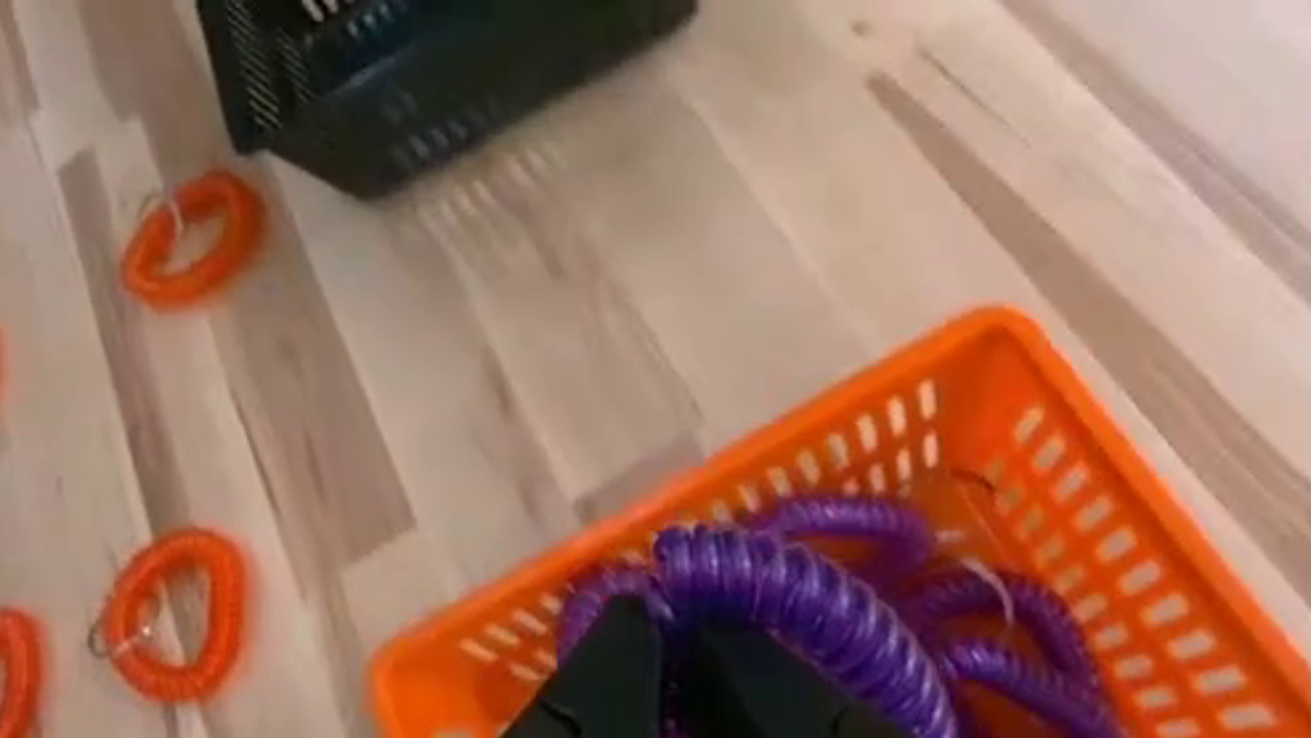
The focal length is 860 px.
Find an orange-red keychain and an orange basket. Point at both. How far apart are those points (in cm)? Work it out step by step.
Orange-red keychain: at (216, 195), depth ~ 31.9 cm
Orange basket: at (969, 428), depth ~ 19.1 cm
Gap in the image plane ~ 24.4 cm
Depth gap = 31.9 - 19.1 = 12.8 cm
Total distance = sqrt(gap in the image plane**2 + depth gap**2) = sqrt(24.4**2 + 12.8**2) = 27.6 cm
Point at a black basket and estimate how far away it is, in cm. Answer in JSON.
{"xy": [370, 83], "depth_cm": 24.0}
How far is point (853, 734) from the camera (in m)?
0.068
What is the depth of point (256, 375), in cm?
29.3
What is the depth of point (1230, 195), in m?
0.214
